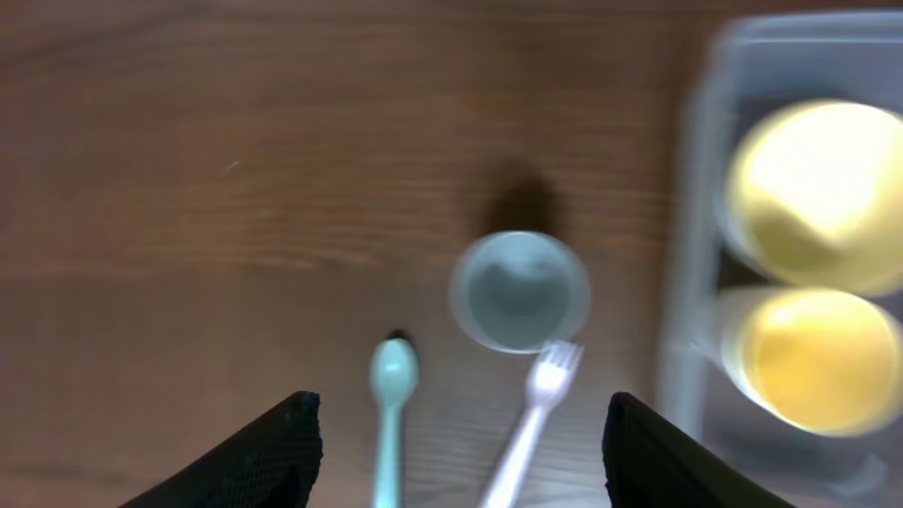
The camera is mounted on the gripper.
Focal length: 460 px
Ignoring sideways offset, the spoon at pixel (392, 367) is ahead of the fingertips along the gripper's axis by 22 centimetres.
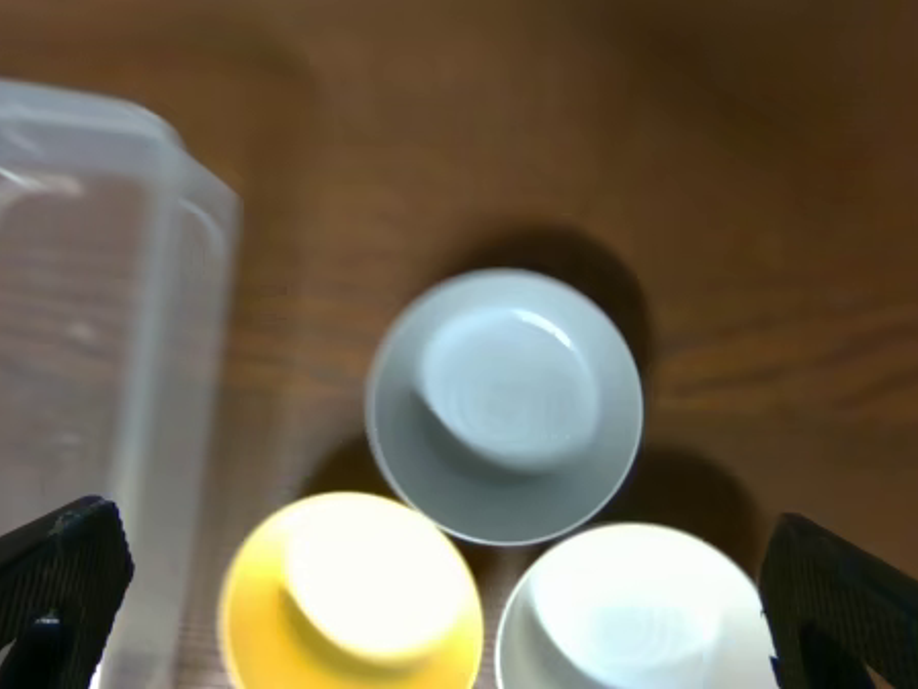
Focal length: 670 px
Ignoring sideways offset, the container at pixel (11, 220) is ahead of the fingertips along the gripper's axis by 29 centimetres.
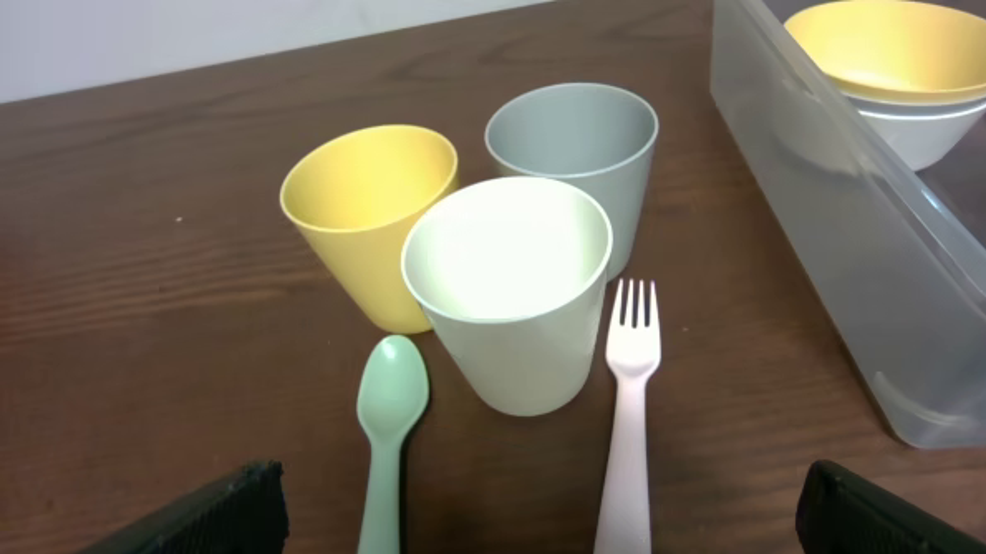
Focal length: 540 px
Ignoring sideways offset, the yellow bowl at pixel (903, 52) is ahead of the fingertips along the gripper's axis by 29 centimetres.
